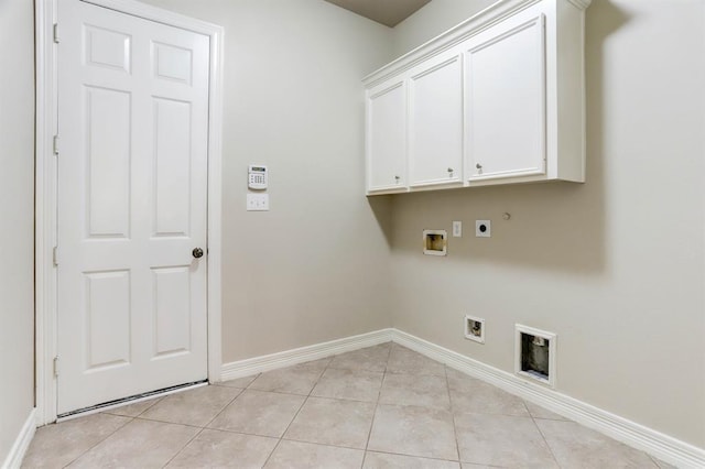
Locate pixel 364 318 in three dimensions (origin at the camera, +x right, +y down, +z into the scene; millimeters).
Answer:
(99, 725, 3080)

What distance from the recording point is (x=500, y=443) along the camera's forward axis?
1.71 metres

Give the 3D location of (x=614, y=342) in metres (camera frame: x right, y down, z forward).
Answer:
(1.31, 0.54, 1.80)

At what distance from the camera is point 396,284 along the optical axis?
126 inches

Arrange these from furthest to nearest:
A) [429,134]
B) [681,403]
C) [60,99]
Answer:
1. [429,134]
2. [60,99]
3. [681,403]

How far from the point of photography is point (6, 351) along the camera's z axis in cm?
146

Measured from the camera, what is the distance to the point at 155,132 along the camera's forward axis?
215 centimetres

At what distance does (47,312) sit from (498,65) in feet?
9.06

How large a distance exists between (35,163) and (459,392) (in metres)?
2.69

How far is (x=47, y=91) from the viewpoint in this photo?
6.09 feet

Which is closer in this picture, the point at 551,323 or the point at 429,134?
the point at 551,323

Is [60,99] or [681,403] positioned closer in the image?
[681,403]

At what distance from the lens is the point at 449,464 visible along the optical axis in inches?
61.6

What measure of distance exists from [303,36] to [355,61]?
484 mm

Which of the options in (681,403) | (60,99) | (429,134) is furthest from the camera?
(429,134)

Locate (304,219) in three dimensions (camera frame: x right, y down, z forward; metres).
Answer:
(-0.36, -0.11, 2.72)

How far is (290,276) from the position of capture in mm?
2674

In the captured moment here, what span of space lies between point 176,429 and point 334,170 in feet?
6.51

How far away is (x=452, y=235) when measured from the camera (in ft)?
8.70

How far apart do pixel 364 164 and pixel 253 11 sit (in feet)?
4.42

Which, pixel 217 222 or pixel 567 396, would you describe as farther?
pixel 217 222

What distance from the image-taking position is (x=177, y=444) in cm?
171

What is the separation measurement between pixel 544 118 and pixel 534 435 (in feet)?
5.18
